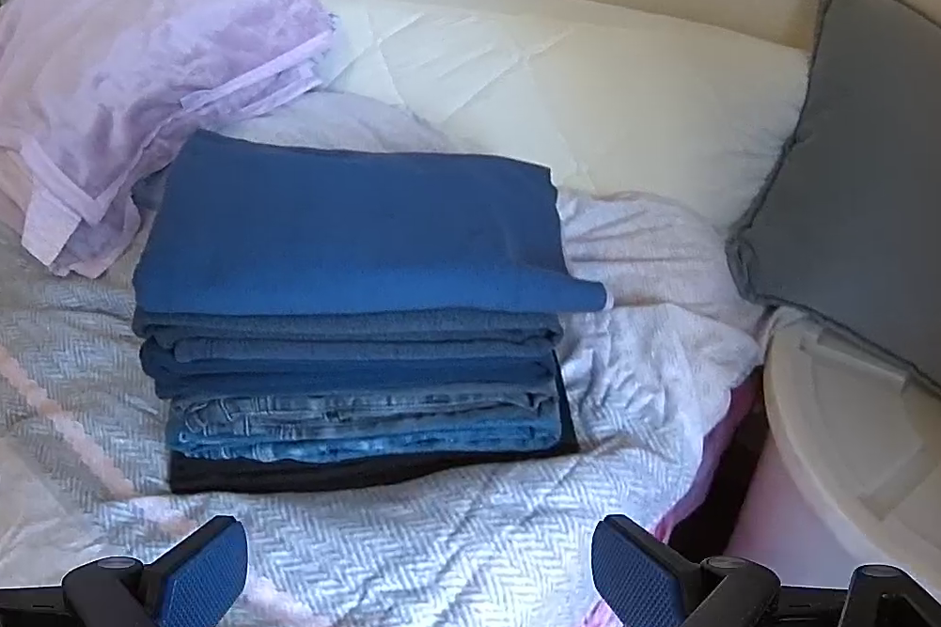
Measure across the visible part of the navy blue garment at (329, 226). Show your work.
True size: about 32.4 cm
Endpoints: (155, 221), (559, 233)
Size in the image = sqrt((559 - 155)^2 + (233 - 221)^2) = 404 px
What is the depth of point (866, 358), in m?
0.648
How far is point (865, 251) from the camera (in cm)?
62.2
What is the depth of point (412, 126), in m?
0.838
